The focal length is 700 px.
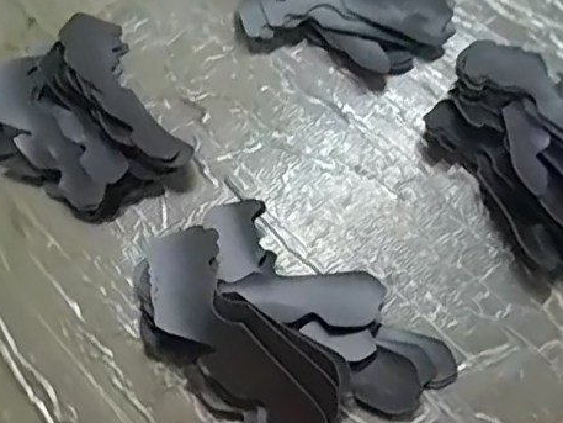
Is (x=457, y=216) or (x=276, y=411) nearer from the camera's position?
(x=276, y=411)

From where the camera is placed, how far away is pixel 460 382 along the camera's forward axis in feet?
1.383

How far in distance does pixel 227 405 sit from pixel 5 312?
0.519 feet

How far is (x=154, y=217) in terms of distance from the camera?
0.484m

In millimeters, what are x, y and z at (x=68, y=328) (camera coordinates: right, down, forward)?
(-134, 74, 444)

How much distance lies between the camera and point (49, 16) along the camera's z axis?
22.57 inches

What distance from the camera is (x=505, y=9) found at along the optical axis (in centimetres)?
57.4

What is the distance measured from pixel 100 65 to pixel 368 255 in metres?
0.248

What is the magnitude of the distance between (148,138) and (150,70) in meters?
0.077

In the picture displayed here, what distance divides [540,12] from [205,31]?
0.270 metres

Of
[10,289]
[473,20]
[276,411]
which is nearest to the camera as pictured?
[276,411]

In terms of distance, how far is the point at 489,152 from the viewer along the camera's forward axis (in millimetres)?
483

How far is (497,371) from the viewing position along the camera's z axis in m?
0.424

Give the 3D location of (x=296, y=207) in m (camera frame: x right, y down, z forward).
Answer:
(0.010, -0.003, 0.489)

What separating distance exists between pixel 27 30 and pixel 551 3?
425 millimetres

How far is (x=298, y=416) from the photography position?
40.0cm

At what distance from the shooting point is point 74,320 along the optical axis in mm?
446

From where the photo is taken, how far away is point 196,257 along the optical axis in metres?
0.426

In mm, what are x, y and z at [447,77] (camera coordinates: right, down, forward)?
(127, -103, 538)

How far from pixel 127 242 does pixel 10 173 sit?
104mm

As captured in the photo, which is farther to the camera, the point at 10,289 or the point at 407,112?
the point at 407,112

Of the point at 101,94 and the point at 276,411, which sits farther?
the point at 101,94

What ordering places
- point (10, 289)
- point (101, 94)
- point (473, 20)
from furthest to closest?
point (473, 20)
point (101, 94)
point (10, 289)
